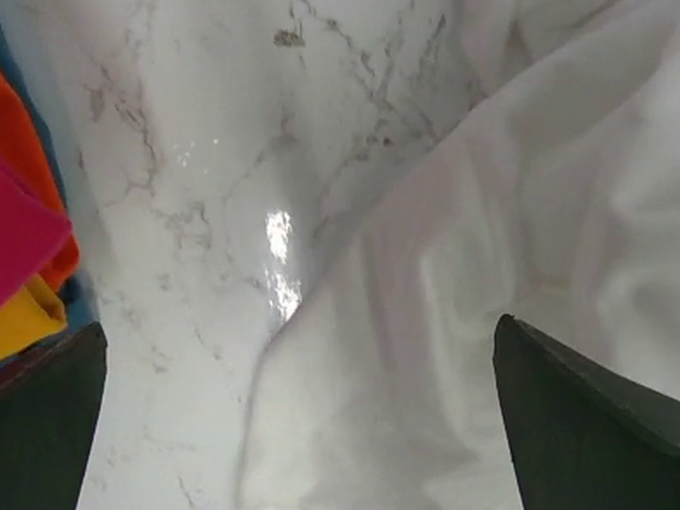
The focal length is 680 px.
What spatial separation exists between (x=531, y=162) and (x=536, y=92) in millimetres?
24

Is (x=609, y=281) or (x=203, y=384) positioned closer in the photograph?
(x=609, y=281)

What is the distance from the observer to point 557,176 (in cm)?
23.8

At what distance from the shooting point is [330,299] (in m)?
0.254

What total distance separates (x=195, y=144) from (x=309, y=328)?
80 millimetres

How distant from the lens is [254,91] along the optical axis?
0.239 meters

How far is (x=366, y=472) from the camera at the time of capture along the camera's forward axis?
0.268 m

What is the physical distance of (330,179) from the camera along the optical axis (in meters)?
0.245

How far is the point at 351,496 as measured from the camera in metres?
0.271

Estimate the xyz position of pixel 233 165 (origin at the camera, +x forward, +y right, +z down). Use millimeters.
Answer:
(245, -39, -32)

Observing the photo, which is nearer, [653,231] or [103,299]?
[653,231]

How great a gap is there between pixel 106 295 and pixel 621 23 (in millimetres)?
206

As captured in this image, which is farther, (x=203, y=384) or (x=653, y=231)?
(x=203, y=384)

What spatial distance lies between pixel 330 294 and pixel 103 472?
12.0cm

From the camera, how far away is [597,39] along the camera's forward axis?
0.751 ft

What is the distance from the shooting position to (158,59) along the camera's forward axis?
0.779 ft

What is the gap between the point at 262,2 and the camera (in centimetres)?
23.3

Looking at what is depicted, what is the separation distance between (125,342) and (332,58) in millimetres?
132

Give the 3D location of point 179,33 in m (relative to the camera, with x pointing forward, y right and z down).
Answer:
(0.236, -0.056, -0.078)

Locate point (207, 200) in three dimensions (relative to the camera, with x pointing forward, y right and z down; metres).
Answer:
(0.247, -0.049, -0.020)

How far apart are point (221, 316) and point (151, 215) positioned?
0.150ft
